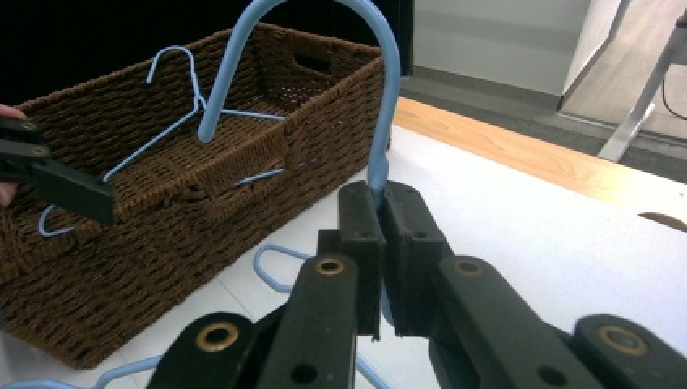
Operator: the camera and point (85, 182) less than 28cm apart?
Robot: Yes
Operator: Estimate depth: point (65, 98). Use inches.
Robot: 15.3
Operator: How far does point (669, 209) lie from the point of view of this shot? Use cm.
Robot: 34.5
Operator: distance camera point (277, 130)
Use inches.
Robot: 11.7
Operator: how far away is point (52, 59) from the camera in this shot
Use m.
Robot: 0.656
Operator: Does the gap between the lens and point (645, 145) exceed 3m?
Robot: No
